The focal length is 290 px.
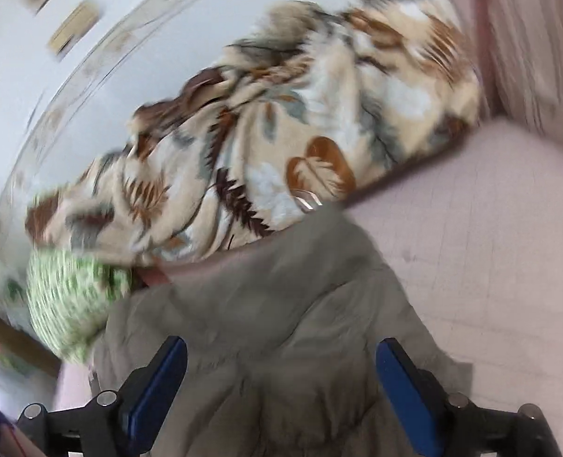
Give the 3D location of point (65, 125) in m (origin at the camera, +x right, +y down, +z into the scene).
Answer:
(-0.628, -0.327, 0.627)

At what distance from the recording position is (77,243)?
48.9cm

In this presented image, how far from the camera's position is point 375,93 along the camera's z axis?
40.0cm

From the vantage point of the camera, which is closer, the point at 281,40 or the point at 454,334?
the point at 454,334

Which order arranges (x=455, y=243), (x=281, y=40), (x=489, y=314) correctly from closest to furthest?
(x=489, y=314) < (x=455, y=243) < (x=281, y=40)

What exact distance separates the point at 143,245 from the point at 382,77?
20.62 inches

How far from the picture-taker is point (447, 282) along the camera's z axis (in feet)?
0.938

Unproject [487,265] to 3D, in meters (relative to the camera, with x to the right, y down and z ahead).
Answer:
(0.236, 0.035, 0.266)

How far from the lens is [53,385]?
814 millimetres

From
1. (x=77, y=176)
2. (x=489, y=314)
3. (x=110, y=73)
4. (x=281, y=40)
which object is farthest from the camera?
(x=77, y=176)

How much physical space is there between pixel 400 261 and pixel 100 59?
2.730 feet

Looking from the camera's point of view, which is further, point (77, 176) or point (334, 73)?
point (77, 176)

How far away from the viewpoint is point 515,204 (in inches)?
11.43

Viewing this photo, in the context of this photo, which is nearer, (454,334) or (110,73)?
(454,334)

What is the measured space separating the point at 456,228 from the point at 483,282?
0.093m

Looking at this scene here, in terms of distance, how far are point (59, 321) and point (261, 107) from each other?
27.21 inches

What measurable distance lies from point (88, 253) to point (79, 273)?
51 millimetres

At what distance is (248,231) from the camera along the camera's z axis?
0.515 m

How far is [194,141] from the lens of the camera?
0.499 meters

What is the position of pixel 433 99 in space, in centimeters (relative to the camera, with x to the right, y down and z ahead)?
(24.1, -21.5, 38.3)

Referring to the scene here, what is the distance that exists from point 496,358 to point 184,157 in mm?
559

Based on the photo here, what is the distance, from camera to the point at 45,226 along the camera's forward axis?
0.591 m

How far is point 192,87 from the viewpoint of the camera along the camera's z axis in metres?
0.503
